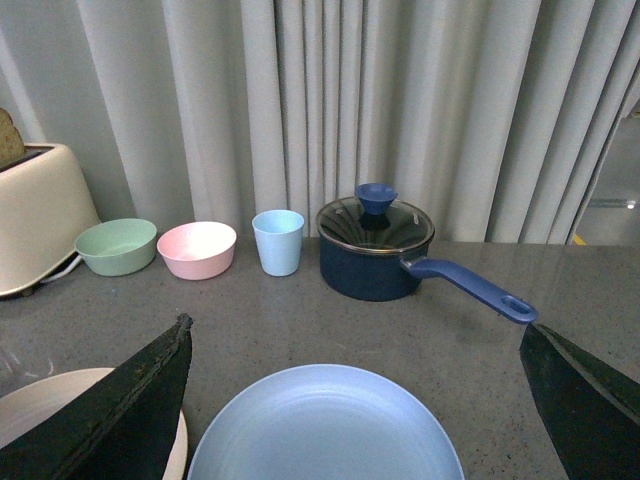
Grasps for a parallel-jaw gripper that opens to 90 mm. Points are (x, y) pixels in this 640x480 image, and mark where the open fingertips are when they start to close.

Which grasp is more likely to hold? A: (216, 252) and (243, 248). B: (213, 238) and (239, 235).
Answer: A

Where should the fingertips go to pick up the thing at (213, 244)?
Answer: [[152, 268], [185, 257]]

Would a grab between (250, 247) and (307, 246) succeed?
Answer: Yes

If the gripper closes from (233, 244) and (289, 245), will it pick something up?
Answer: No

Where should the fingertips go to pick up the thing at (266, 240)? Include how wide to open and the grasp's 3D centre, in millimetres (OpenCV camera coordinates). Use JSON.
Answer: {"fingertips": [[255, 252], [308, 242]], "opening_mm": 83, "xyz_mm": [-56, 4, 592]}

